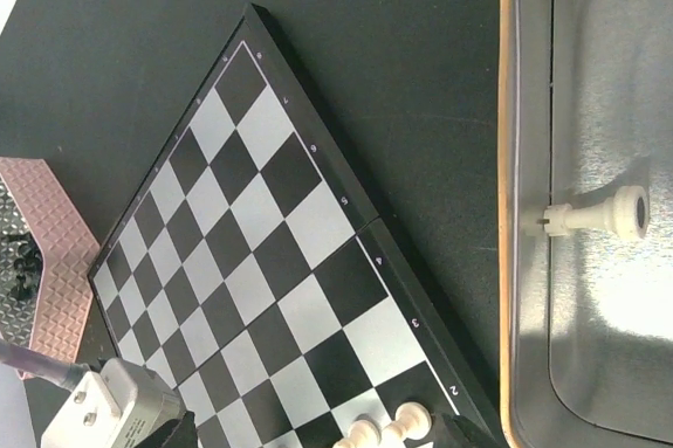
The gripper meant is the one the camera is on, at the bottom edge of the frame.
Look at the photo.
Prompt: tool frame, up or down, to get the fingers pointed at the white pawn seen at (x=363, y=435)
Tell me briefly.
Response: You'd move down.

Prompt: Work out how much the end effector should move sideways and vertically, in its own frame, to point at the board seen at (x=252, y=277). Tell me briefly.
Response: Move the gripper 35 millimeters left and 40 millimeters down.

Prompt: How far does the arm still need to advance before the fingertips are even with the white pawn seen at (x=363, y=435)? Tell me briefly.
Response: Approx. 88 millimeters.

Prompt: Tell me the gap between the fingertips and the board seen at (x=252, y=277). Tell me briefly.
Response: Close to 173 millimeters.

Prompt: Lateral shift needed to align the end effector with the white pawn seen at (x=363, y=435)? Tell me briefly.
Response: Just about 23 millimeters right.

